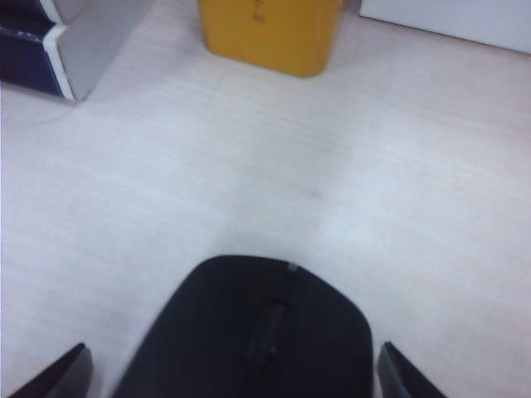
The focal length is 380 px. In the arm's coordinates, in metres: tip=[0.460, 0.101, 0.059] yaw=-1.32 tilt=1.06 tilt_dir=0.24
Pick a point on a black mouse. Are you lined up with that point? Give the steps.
Black mouse: pixel (251, 327)
Where the gripper would land if lowered vertically: (235, 345)
Gap right in the picture ≈ 0.004 m
Gap up in the picture ≈ 0.005 m
Picture right, in the arm's axes = (cos(yaw), sin(yaw)) = (cos(-1.32), sin(-1.32)) = (0.248, -0.969)
Picture up, in the arm's axes = (-sin(yaw), cos(yaw)) = (0.969, 0.248)
Move = gap right × picture right + gap up × picture up = 0.004 × (0.248, -0.969) + 0.005 × (0.969, 0.248) = (0.006, -0.003) m
New position = tip + move = (0.460, 0.101) + (0.006, -0.003) = (0.466, 0.098) m
Distance to move = √(0.006² + (-0.003)²) = 0.007 m
Lined up (within 0.02 m)? 0.007 < 0.02, so yes
